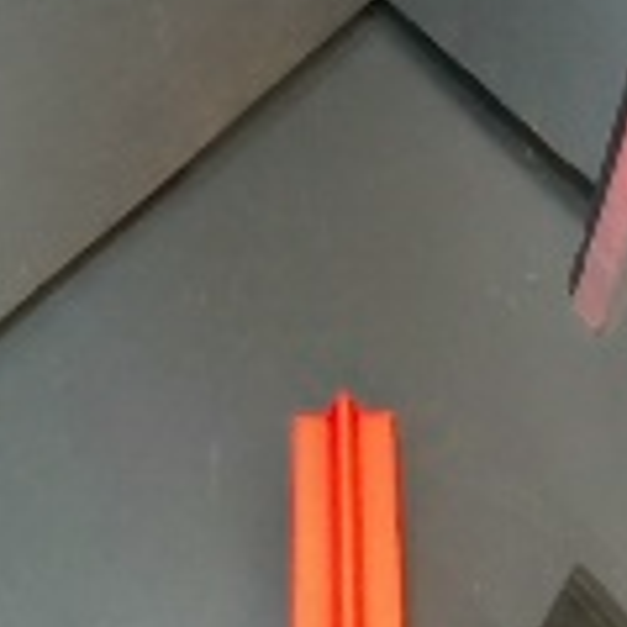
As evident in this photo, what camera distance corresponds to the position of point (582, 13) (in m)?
0.34

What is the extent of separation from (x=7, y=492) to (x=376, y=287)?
0.495ft

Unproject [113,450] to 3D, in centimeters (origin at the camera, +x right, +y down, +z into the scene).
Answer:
(-7.4, 3.8, 31.3)

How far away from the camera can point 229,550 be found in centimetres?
29.6

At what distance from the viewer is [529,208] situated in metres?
0.35

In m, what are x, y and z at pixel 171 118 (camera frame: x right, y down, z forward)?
(-0.061, -0.063, 0.355)

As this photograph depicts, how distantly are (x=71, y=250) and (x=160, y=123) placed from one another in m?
0.05

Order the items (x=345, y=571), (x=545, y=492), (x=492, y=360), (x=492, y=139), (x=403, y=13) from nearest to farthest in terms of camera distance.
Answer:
(x=345, y=571) → (x=545, y=492) → (x=492, y=360) → (x=492, y=139) → (x=403, y=13)

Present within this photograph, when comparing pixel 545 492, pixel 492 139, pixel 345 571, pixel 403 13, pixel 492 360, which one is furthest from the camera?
pixel 403 13

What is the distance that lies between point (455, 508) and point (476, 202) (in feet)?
0.35

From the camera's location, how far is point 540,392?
31.6 cm

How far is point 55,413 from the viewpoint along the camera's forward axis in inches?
12.62

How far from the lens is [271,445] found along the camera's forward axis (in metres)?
0.31

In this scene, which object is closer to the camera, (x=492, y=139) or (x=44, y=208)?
(x=44, y=208)

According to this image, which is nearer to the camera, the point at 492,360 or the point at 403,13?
the point at 492,360

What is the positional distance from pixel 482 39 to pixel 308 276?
118mm

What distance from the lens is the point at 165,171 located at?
0.36 m

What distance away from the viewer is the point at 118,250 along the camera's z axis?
1.153ft

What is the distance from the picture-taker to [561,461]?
0.30 metres

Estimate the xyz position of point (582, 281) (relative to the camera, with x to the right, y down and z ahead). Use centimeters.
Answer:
(4.2, -0.4, 12.6)

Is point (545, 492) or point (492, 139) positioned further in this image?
point (492, 139)

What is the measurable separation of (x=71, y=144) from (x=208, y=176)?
2.35 inches

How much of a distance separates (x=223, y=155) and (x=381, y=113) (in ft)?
0.24
